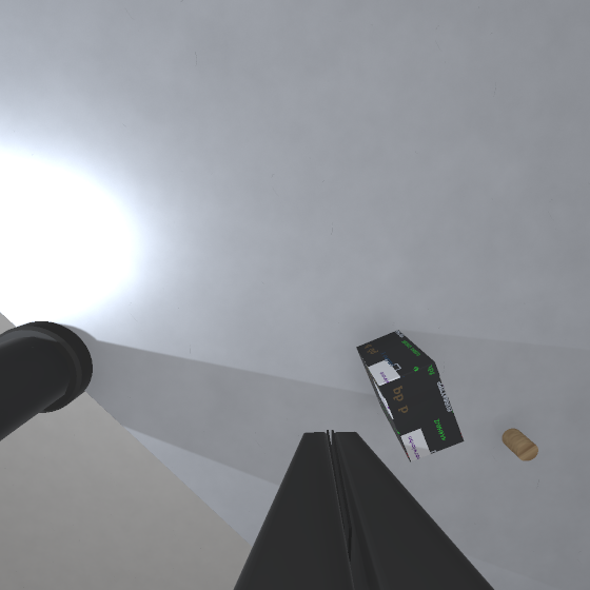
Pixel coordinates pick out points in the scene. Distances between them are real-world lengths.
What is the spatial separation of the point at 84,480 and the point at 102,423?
0.233 m

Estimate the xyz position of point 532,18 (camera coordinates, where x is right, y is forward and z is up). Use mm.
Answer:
(203, 266, 236)

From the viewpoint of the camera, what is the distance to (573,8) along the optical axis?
10.43 inches

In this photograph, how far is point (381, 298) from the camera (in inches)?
12.21

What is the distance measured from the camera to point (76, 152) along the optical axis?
0.280 meters

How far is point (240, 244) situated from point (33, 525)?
4.735 feet

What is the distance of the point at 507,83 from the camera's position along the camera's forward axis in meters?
0.275

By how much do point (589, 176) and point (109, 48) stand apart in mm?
446

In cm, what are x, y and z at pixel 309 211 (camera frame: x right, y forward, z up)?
(1.3, 29.3, 7.9)

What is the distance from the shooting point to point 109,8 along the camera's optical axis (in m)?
0.260

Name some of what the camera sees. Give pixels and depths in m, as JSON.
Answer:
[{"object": "cylinder", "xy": [519, 445], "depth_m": 0.318}, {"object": "box", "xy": [410, 394], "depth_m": 0.240}]

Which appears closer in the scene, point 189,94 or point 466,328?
point 189,94

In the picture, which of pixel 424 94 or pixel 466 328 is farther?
pixel 466 328

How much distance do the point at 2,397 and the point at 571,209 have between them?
0.508 m

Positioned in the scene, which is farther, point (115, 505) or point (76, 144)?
point (115, 505)

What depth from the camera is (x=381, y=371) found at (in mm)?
254

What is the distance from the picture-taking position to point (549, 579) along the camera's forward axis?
1.247 feet

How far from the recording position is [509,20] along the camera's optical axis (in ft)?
0.872
